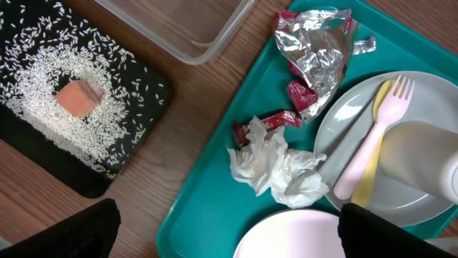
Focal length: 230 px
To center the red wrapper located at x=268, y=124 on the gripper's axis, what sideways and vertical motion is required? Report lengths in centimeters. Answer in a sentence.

It's 4.6 cm to the right and 4.3 cm down in the gripper's frame.

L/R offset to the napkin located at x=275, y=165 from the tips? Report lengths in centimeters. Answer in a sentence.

The sideways correction needed to align the end effector with the napkin located at x=275, y=165 is 5.0 cm to the right.

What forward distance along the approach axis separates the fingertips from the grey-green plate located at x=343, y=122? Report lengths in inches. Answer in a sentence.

The gripper's remaining advance to be level with the grey-green plate located at x=343, y=122 is 7.2 in.

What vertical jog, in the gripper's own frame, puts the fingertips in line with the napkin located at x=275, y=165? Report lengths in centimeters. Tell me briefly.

It's 7.2 cm down in the gripper's frame.

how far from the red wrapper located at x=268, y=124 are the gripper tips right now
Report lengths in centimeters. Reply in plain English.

Straight-line range from the fingertips to the red wrapper located at x=268, y=124: 18.9 cm.

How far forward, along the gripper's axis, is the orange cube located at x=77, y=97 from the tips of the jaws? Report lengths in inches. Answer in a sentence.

Moving straight along its axis, the tool tip reaches the level of the orange cube located at x=77, y=97 after 7.8 in.

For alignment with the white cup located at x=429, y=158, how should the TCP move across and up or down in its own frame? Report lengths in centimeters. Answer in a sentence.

It's 18.9 cm to the right and 4.7 cm down in the gripper's frame.

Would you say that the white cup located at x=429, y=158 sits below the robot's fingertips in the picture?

No.

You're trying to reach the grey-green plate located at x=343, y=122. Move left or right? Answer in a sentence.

In the photo, the grey-green plate located at x=343, y=122 is found to the right of the gripper.

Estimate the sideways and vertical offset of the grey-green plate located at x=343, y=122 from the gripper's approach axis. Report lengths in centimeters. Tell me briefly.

It's 13.7 cm to the right and 4.2 cm down.

